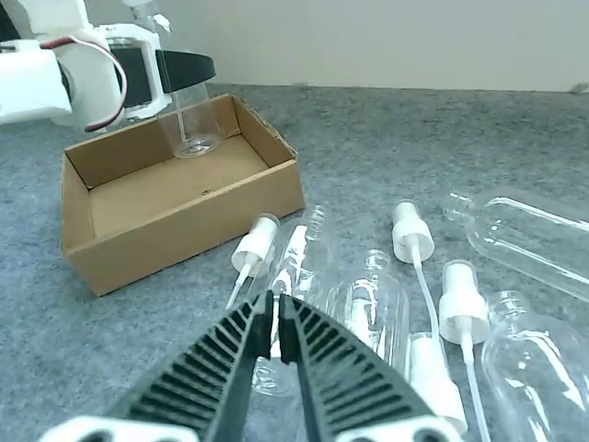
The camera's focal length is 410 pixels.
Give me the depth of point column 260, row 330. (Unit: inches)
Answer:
4.6 in
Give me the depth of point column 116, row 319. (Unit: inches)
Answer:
10.0 in
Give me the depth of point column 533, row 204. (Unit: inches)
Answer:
10.6 in
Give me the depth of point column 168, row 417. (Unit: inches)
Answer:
3.1 in
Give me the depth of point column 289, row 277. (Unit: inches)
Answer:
10.0 in
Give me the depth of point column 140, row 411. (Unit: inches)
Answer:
3.1 in
